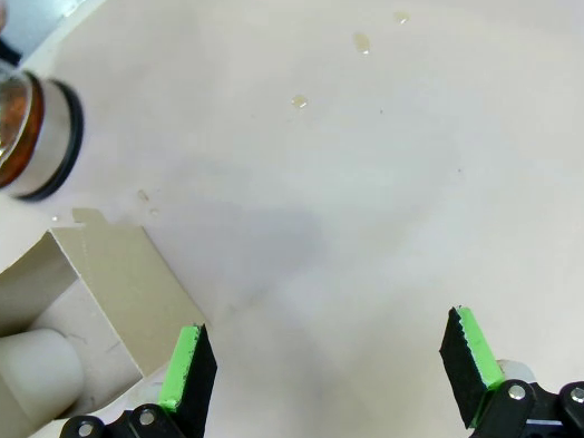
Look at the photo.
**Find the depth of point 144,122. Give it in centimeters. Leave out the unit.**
27.1

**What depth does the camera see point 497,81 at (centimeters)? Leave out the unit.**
26.4

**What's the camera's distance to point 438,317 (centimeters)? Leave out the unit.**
23.9

